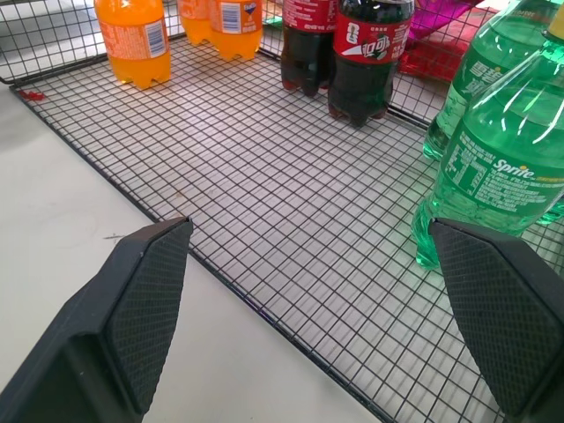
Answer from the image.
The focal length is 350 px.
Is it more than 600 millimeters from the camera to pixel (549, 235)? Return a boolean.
False

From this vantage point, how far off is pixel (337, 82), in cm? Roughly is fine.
Approximately 33 centimeters.

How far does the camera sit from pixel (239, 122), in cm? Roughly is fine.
About 35 centimeters from the camera.

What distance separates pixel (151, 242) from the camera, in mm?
About 78 millimeters.

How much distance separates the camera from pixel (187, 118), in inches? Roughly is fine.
It's roughly 14 inches from the lens.

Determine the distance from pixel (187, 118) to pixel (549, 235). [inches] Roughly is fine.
Best guess: 13 inches.

